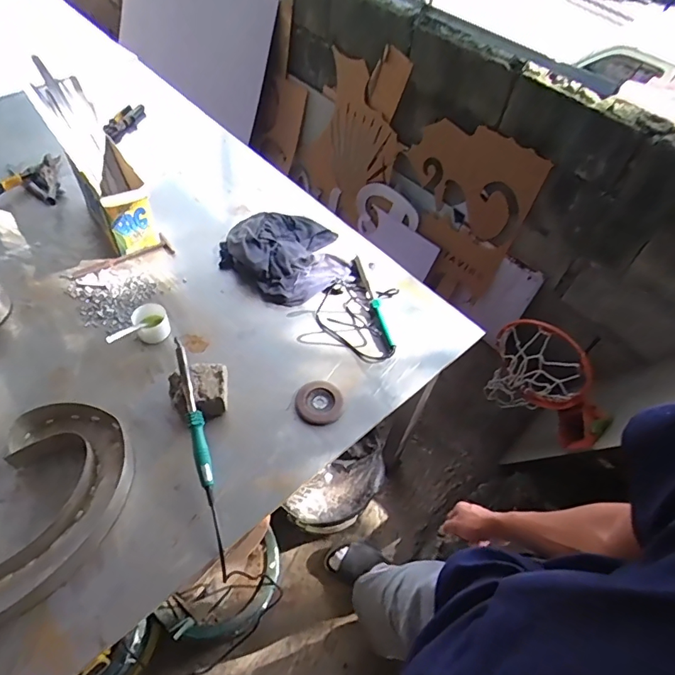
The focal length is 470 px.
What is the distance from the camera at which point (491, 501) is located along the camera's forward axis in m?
1.507

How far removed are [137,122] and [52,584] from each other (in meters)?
1.360

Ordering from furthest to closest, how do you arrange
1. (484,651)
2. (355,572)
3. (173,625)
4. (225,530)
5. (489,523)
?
(355,572), (173,625), (225,530), (489,523), (484,651)

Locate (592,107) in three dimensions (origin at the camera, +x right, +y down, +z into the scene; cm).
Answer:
(72.1, -64.8, 131.3)

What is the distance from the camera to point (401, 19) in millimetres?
1586

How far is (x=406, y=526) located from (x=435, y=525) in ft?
0.305

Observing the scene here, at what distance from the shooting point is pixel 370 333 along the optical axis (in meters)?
1.007

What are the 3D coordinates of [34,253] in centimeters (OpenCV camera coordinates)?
(-70.4, -19.5, 108.0)

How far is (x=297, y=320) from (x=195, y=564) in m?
0.511

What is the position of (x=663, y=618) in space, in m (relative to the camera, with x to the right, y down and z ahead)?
(0.189, 0.163, 0.270)

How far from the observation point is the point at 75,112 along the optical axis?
43.06 inches

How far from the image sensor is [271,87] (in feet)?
7.113

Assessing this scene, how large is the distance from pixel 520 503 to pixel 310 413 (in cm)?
97.7

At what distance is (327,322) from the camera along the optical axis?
102.3cm

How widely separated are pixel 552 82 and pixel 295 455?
1338 millimetres

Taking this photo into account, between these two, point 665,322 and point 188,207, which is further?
point 665,322

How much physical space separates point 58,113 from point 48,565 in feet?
3.186

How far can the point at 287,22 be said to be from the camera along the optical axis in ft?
6.508

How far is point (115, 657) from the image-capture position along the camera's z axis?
969mm

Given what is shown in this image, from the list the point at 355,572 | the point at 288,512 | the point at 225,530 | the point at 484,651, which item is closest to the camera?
the point at 484,651

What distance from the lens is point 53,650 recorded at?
64.7cm

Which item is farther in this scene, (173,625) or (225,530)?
(173,625)

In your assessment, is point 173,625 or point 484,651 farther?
point 173,625
